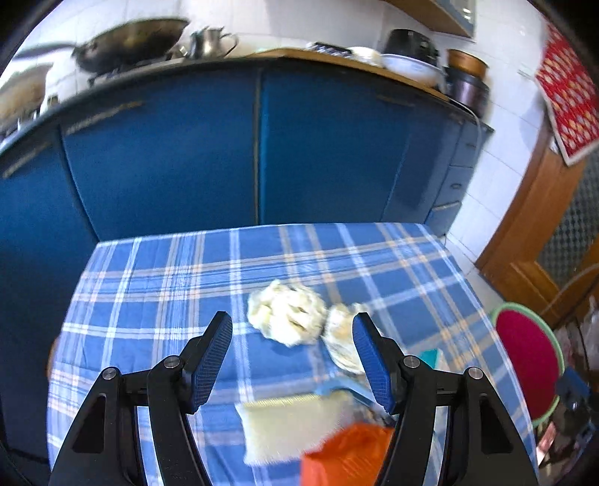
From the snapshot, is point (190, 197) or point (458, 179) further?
point (458, 179)

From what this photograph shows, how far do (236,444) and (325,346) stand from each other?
12.6cm

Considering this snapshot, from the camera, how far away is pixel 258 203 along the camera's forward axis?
555 mm

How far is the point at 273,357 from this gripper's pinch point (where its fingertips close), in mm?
94

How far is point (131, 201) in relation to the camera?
1.278ft

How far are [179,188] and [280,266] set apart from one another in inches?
12.31

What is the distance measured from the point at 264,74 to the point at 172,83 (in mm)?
175

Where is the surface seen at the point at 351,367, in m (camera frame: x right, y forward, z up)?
(0.051, 0.186, -0.101)

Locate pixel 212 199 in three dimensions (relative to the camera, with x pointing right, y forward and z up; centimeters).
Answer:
(-18.4, 48.8, 12.6)

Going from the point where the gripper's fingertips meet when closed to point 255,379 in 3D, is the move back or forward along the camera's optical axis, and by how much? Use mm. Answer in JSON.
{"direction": "forward", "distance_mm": 52}

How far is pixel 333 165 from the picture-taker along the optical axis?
56.8 cm

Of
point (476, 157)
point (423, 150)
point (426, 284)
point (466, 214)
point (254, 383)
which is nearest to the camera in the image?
point (254, 383)

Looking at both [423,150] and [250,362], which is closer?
[250,362]

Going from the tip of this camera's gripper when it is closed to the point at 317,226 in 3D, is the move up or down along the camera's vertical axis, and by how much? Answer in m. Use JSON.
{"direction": "up", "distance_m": 0.077}

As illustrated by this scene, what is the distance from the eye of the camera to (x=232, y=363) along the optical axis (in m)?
0.191

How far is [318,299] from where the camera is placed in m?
0.202

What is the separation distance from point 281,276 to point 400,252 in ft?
0.582

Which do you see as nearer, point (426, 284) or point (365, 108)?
point (426, 284)

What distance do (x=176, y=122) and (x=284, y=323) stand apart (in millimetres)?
397

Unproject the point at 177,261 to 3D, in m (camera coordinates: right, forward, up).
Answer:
(-0.152, 0.274, -0.008)

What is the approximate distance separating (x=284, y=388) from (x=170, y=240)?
9.92 inches

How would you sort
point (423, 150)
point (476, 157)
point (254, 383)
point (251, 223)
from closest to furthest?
point (254, 383), point (251, 223), point (423, 150), point (476, 157)

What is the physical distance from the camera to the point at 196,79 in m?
0.294

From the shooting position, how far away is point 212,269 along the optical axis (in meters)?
0.270

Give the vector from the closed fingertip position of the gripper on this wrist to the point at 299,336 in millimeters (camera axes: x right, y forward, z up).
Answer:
(5, 60, -35)

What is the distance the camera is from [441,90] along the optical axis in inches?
23.61

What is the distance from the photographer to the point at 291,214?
0.622 m
